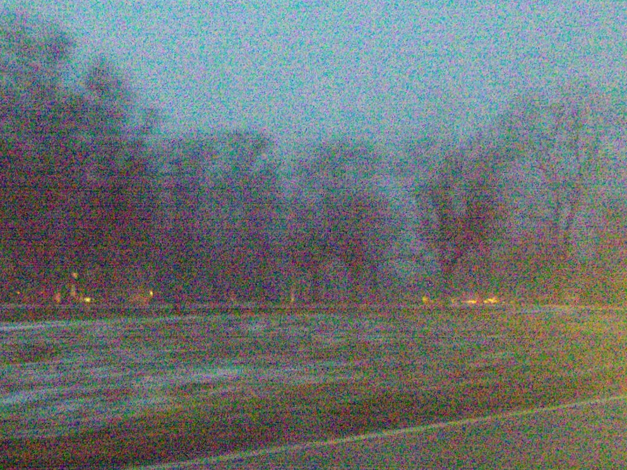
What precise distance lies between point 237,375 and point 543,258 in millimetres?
47850

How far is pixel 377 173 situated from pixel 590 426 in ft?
75.1

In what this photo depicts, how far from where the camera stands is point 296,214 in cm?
3387

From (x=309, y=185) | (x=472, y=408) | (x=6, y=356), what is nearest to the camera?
(x=472, y=408)

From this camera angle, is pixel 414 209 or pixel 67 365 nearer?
pixel 67 365

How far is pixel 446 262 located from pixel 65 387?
27.4 m

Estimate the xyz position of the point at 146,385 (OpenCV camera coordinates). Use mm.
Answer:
(-2126, 1825, 7584)

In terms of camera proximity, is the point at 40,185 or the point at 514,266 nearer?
the point at 40,185

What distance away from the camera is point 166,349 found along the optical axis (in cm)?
1076

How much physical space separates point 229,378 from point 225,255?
94.7ft

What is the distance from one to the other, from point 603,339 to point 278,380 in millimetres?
9931

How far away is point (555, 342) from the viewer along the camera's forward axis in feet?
47.2

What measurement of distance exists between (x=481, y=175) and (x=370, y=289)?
20326 mm

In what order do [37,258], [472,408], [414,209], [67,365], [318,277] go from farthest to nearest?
[318,277] → [414,209] → [37,258] → [67,365] → [472,408]

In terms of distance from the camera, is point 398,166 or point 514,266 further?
point 514,266

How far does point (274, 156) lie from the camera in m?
33.7

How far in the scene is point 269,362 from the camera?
32.4 feet

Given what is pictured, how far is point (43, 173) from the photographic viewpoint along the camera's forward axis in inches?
807

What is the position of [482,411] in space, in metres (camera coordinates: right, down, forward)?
(1.93, 1.97, 7.47)

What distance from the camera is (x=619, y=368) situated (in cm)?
1145

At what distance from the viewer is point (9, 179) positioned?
12.5 m

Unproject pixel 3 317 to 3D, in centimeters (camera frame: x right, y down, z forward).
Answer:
(-918, 230, 1724)

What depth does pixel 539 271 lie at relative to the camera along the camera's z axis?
2030 inches
